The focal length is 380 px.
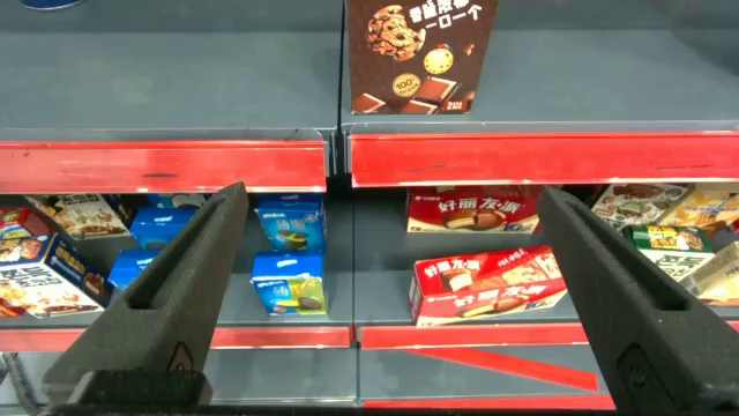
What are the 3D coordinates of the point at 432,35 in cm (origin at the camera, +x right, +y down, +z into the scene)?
(4.1, -11.3, 24.5)

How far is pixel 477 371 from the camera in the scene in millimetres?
915

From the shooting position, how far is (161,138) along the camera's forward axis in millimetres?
280

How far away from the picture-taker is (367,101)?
286 millimetres

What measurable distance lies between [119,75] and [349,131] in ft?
0.69

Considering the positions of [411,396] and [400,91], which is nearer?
[400,91]

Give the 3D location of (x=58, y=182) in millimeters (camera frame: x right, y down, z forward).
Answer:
(-238, -20, 285)

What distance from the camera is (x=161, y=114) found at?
0.950 ft

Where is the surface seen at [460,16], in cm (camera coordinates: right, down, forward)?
(5.7, -12.1, 23.6)

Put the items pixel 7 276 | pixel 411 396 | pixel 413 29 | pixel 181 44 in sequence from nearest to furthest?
pixel 413 29 < pixel 181 44 < pixel 7 276 < pixel 411 396

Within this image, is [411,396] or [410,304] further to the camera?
[411,396]

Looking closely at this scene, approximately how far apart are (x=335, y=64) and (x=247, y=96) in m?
0.08

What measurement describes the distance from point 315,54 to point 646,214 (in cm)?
60.6

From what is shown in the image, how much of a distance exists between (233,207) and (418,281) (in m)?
0.46

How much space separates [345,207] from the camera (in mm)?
745

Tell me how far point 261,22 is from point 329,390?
2.563 feet

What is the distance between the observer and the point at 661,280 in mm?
83

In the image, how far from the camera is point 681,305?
79 millimetres

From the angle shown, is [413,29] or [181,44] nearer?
[413,29]

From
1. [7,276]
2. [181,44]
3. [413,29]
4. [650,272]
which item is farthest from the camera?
[7,276]

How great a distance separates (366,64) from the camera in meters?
0.26

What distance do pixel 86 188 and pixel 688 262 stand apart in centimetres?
72.9

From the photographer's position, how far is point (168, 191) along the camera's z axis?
0.967 ft
